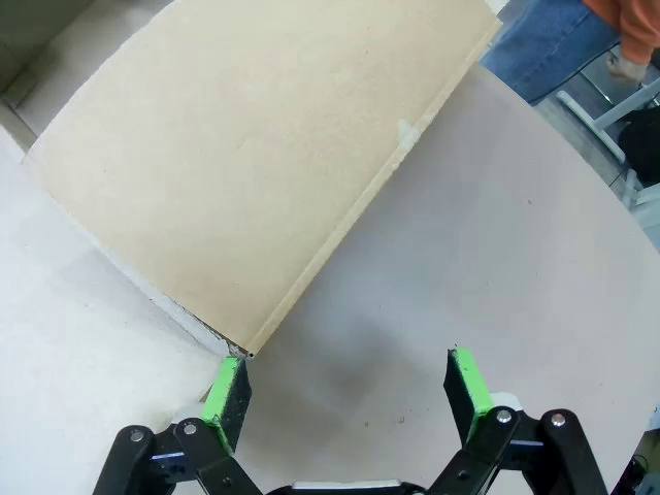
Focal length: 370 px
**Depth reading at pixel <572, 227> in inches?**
11.6 in from the camera.

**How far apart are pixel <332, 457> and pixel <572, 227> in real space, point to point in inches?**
Around 11.3 in.

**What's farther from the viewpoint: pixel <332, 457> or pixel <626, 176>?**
Looks like pixel <626, 176>.

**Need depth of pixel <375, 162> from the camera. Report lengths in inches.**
I'd estimate 6.2 in.

